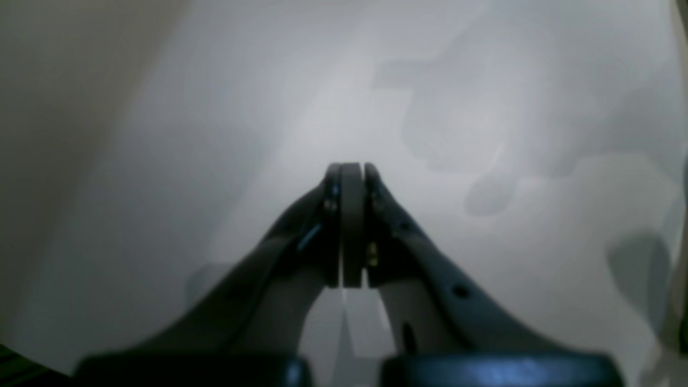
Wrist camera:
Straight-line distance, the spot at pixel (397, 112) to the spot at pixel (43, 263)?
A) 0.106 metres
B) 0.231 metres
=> B) 0.231 metres
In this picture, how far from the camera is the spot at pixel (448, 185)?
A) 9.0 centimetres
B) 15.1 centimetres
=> B) 15.1 centimetres
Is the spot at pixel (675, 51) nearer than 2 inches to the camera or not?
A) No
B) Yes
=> A) No
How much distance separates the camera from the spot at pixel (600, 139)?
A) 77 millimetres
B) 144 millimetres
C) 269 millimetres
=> B) 144 millimetres
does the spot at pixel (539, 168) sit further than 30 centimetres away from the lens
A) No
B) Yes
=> A) No
